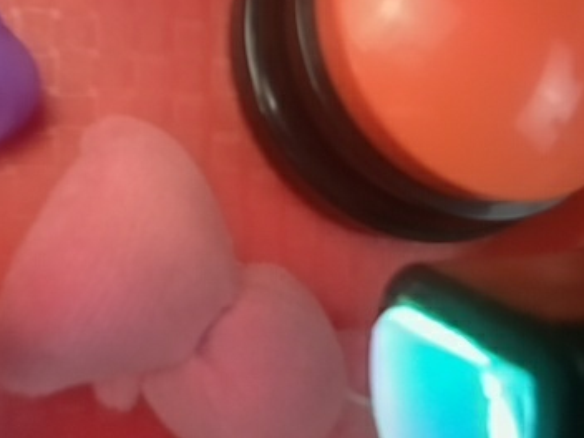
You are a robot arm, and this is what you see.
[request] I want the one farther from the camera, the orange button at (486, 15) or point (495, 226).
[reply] point (495, 226)
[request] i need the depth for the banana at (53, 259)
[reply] no banana in this image
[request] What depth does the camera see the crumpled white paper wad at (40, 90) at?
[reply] not in the image
